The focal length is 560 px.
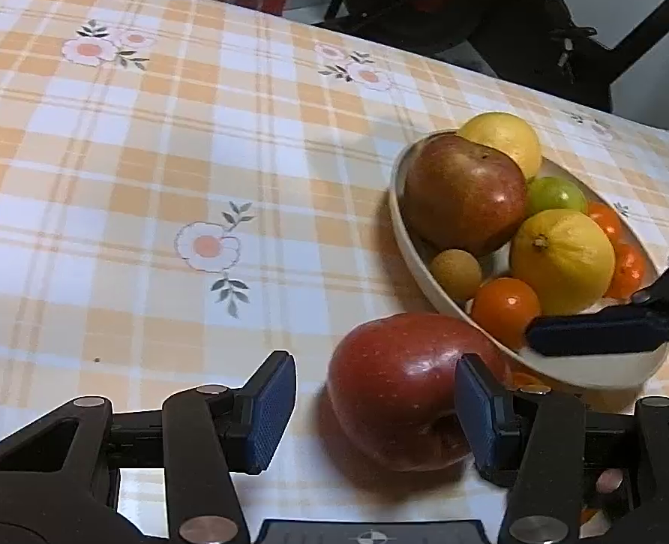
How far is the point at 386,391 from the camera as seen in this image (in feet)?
0.589

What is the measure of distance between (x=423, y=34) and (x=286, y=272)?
1291 millimetres

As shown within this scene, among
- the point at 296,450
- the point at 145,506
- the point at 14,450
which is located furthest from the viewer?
the point at 296,450

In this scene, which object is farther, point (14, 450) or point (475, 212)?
point (475, 212)

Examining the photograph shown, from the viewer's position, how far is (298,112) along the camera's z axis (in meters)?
0.353

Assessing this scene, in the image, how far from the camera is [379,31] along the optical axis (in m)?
1.433

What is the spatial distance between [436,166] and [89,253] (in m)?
0.168

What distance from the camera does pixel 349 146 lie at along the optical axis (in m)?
0.347

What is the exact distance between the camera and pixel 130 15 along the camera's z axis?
0.368 metres

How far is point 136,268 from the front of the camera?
0.235 m

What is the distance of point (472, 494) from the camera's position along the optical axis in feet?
0.713

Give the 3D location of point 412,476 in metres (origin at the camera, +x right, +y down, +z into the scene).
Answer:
(0.030, 0.083, 0.216)

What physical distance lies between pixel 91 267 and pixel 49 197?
0.151 feet

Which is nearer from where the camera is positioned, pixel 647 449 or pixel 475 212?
pixel 647 449

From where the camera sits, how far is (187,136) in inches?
11.90

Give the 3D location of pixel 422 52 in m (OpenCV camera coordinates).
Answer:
(0.230, -0.581, 1.401)

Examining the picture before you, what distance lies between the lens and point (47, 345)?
0.197 meters

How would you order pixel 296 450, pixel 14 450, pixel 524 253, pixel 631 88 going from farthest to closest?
pixel 631 88 → pixel 524 253 → pixel 296 450 → pixel 14 450

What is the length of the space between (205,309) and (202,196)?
6.9 centimetres

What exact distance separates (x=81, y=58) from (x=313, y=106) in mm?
159

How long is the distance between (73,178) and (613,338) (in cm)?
25.1

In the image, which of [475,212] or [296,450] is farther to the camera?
[475,212]

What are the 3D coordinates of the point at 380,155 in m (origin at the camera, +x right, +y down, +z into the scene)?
(0.029, -0.074, 0.352)
